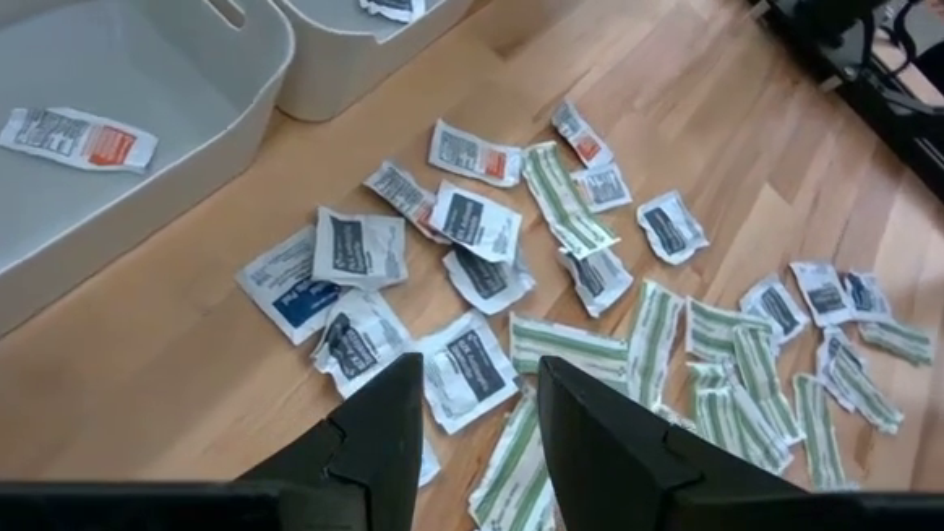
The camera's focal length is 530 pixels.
wrist cam says up or down from the gripper axis for the packet at x=83, y=140?
Direction: up.
What's the range from the camera to the green-and-white bandage strip at x=584, y=236 (inches)?
Roughly 13.7 inches.
If the gripper moves 6 inches in the direction it points, is it still short of the narrow pale green-white strip sachet at x=659, y=306, or not?
Yes
Project the fingertip-to-packet at x=83, y=140 vector onto the approach axis: how long is it (inches)?
6.5 inches more.
distance left right from fingers to the packet at x=83, y=140 (inches)?
7.2 inches left or so.
am I lined up on the green-and-white bandage strip at x=584, y=236 to within 1 inch
No
left or right to line up w/ the narrow pale green-white strip sachet at x=659, y=306?
Right for the narrow pale green-white strip sachet at x=659, y=306.
